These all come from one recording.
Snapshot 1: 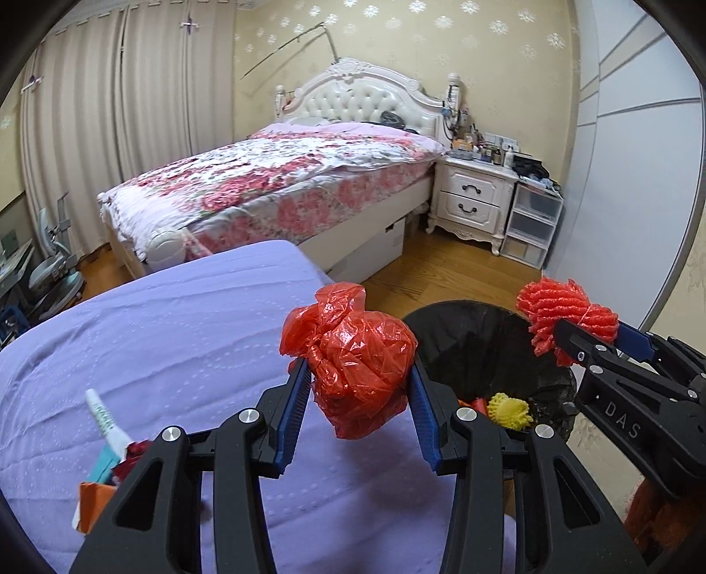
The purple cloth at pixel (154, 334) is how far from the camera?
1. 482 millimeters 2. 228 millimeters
2. 228 millimeters
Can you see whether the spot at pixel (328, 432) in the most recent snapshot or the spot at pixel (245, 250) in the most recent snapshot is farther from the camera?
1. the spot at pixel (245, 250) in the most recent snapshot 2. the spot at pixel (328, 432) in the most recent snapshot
1. the spot at pixel (245, 250) in the most recent snapshot
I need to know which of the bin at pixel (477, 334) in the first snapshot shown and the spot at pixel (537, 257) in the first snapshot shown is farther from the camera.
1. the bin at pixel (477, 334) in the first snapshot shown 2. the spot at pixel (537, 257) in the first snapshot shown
2. the spot at pixel (537, 257) in the first snapshot shown
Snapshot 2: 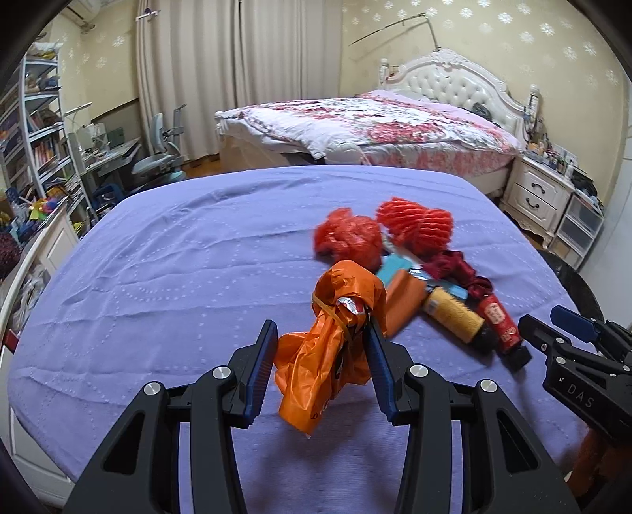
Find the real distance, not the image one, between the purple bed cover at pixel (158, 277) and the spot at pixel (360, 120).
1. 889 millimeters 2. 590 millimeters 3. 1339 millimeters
1. 889 millimeters
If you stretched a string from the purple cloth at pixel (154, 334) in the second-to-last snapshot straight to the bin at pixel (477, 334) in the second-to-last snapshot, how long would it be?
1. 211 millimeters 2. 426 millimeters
2. 426 millimeters
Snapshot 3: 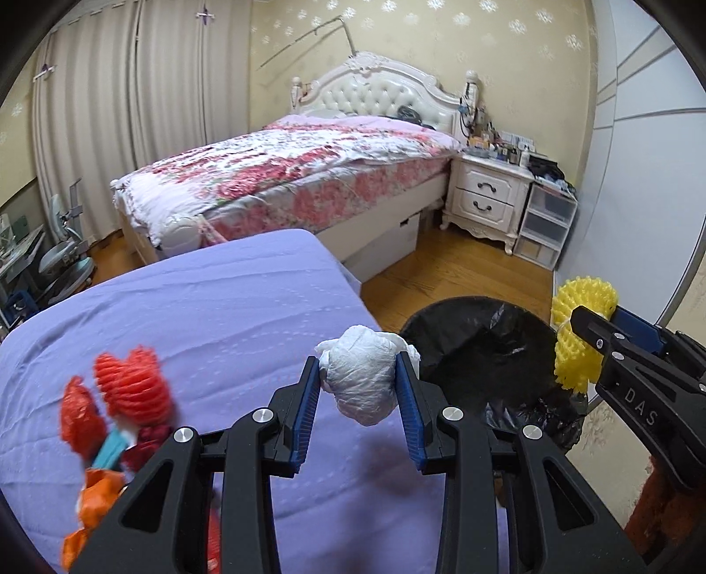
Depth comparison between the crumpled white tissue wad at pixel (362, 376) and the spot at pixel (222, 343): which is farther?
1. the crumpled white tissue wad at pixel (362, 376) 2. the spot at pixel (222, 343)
2. the spot at pixel (222, 343)
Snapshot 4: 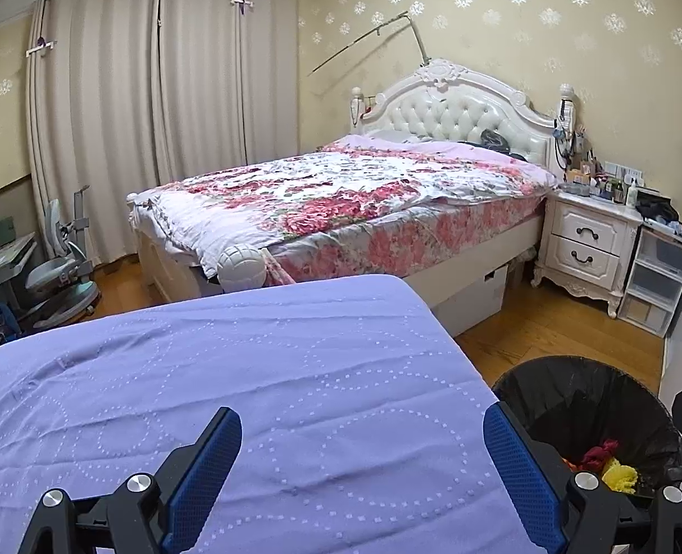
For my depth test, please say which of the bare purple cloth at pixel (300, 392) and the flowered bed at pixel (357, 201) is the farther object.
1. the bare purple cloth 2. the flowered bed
2. the flowered bed
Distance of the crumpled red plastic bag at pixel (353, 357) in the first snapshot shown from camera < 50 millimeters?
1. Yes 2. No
2. No
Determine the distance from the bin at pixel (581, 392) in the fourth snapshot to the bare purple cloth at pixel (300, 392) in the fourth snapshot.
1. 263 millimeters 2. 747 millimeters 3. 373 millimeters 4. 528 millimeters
3. 373 millimeters
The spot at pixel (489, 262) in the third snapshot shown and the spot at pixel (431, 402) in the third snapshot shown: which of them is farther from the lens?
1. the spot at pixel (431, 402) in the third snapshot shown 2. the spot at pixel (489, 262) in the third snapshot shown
2. the spot at pixel (489, 262) in the third snapshot shown
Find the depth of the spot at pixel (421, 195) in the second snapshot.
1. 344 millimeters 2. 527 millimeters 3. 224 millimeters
1. 344 millimeters
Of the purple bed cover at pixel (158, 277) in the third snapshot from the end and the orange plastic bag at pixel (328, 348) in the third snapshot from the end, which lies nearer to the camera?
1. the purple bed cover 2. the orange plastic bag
2. the orange plastic bag
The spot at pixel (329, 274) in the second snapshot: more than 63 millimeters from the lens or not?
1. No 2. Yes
2. Yes
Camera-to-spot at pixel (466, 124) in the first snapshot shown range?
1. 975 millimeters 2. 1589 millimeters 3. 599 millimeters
2. 1589 millimeters
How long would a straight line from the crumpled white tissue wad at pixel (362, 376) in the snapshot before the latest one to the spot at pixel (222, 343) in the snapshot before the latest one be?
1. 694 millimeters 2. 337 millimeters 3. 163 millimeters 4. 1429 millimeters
3. 163 millimeters
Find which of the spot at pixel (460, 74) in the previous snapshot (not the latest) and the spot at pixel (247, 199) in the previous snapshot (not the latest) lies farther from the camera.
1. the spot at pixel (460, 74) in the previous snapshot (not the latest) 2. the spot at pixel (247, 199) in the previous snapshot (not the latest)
1. the spot at pixel (460, 74) in the previous snapshot (not the latest)
